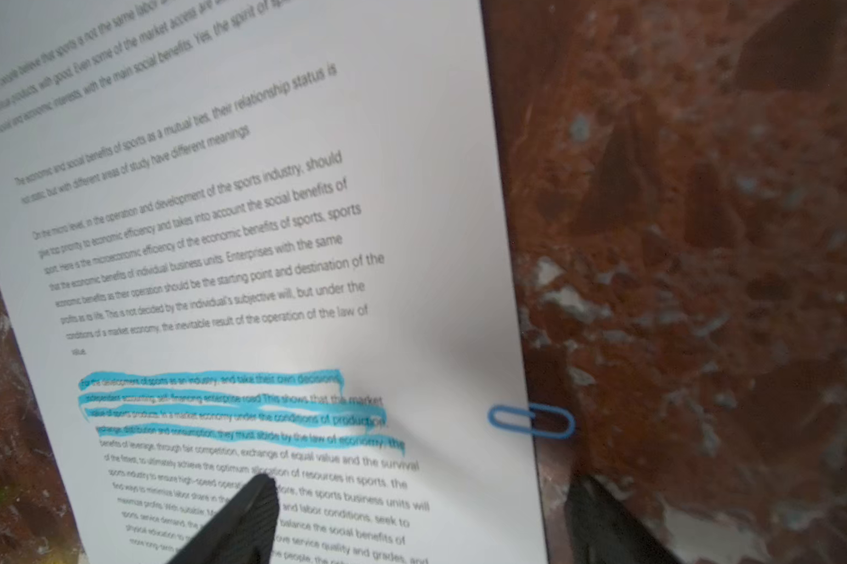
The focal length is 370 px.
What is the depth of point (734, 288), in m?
0.077
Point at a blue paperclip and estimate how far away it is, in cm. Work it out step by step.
Location: (536, 406)
Endpoints: (488, 412), (575, 426)
Size in the image = √((575 - 488)² + (426 - 412)²) = 88 px
Actual size ≈ 2.2 cm
Depth = focal length × actual size / size in the image = 370 × 2.2 / 88 = 9.3 cm
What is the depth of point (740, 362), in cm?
7.9
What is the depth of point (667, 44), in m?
0.072
